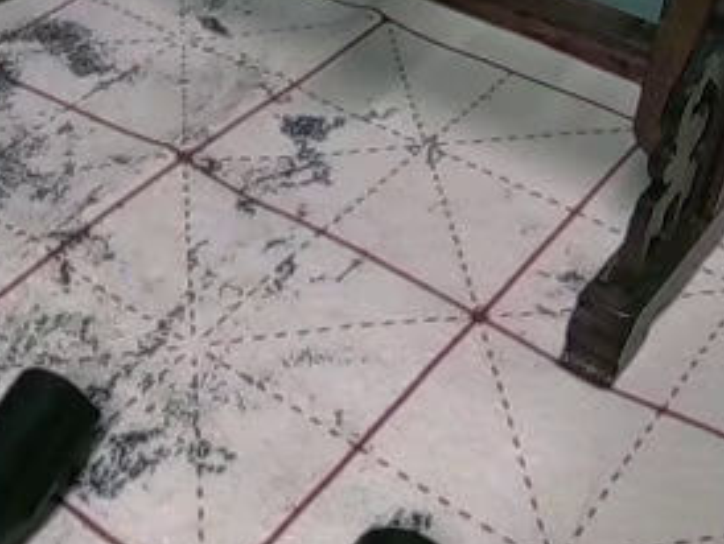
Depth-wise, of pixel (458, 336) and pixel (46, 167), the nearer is pixel (458, 336).
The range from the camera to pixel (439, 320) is 25.9 centimeters.
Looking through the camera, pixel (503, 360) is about 24.9 centimeters away.
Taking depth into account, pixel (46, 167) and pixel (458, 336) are 13.2 centimeters apart.
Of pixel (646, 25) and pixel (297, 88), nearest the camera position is pixel (646, 25).
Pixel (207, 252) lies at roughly 27.6 centimeters from the camera.
